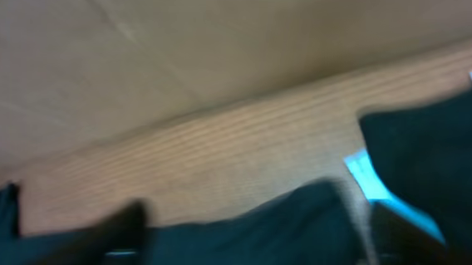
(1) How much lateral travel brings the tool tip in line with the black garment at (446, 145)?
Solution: My estimate is 14.4 cm to the right.
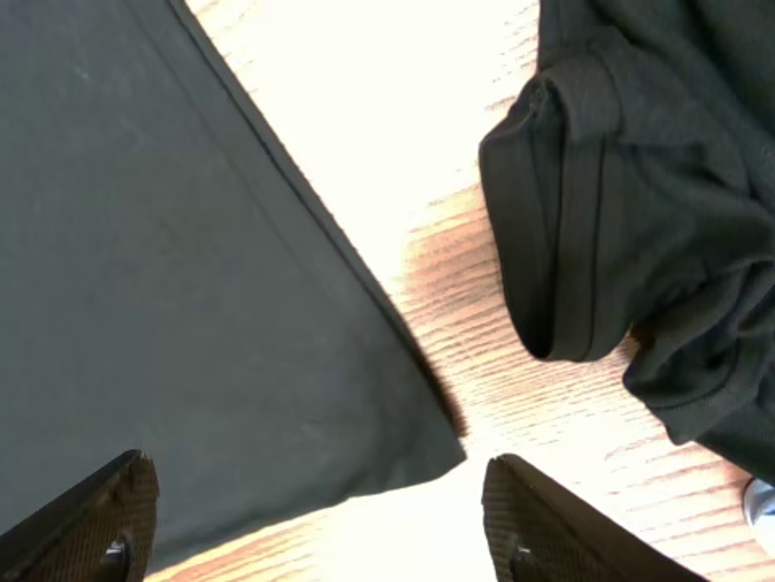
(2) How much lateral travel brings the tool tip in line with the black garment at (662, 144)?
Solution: My estimate is 11.3 cm to the right.
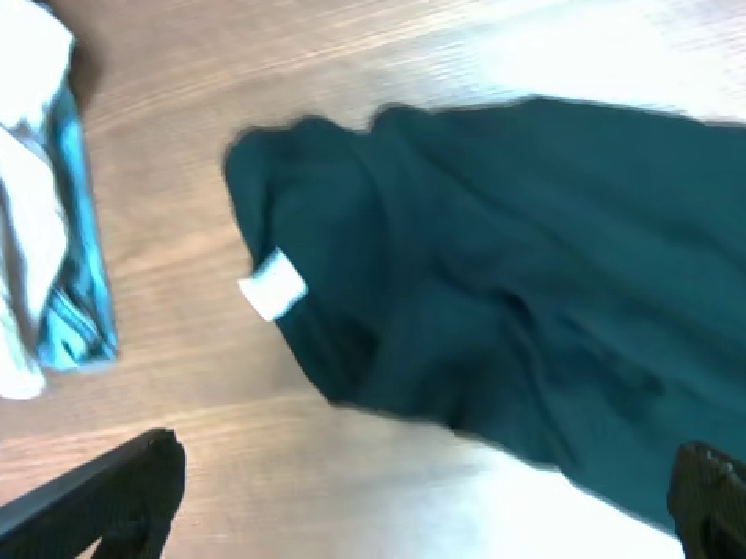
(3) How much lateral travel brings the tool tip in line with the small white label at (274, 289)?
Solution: My estimate is 10.2 cm to the left.
